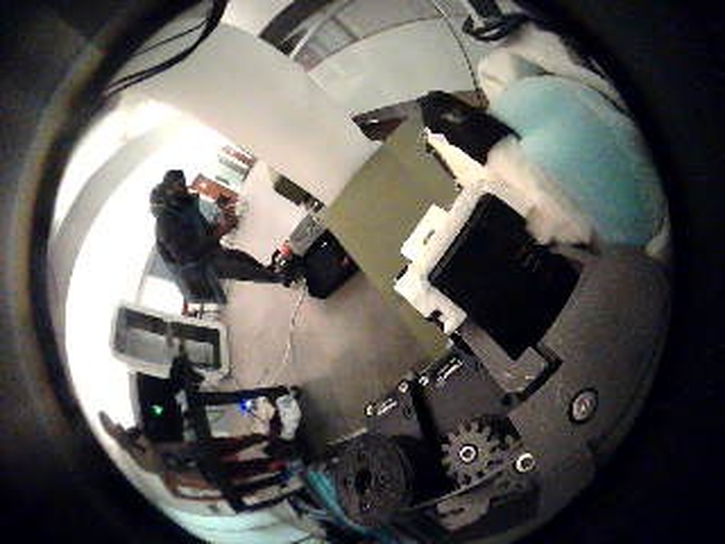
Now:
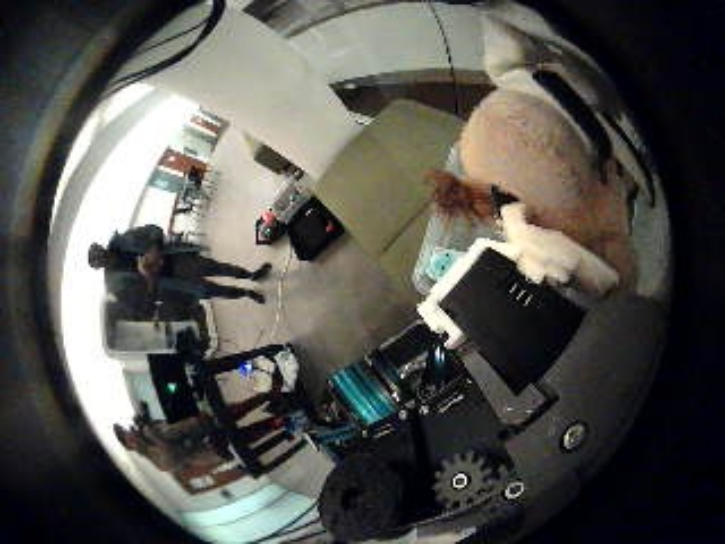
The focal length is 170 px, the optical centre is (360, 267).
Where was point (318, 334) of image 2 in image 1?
[326, 378]
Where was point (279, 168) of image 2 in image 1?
[300, 200]
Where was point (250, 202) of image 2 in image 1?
[271, 233]
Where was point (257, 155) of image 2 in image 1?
[275, 185]
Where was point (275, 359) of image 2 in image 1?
[276, 402]
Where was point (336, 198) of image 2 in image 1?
[347, 223]
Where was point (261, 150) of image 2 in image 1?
[279, 180]
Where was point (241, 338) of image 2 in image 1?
[248, 374]
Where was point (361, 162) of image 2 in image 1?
[374, 183]
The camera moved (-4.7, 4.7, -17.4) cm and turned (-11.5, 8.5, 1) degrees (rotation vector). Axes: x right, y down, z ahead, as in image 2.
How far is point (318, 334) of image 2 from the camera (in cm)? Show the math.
In image 1: (326, 378)
Lens distortion: too large to triangulate
Estimated depth ~ 135.5 cm
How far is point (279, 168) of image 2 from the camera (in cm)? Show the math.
In image 1: (300, 200)
Lens distortion: too large to triangulate
Estimated depth ~ 169.2 cm
